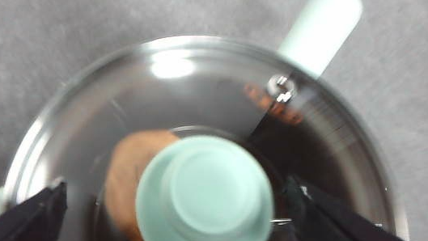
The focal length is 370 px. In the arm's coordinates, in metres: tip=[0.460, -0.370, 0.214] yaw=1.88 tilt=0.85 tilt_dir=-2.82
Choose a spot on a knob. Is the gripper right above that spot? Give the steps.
Knob: at (204, 204)
Where the gripper would land: (180, 190)
Error right in the picture ≈ 0.007 m
Error up in the picture ≈ -0.007 m
Picture right, in the arm's axes = (cos(yaw), sin(yaw)) = (cos(1.88), sin(1.88)) = (-0.304, 0.953)
Picture up, in the arm's axes = (-sin(yaw), cos(yaw)) = (-0.953, -0.304)
Move = error right * picture right + error up * picture up = 0.007 * (-0.304, 0.953) + (-0.007) * (-0.953, -0.304) = (0.005, 0.009) m
Target = tip + move = (0.460, -0.370) + (0.005, 0.009) = (0.465, -0.361) m
Length of the move = sqrt(0.005^2 + 0.009^2) = 0.010 m
Lined up (within 0.02 m)? 0.010 < 0.02, so yes
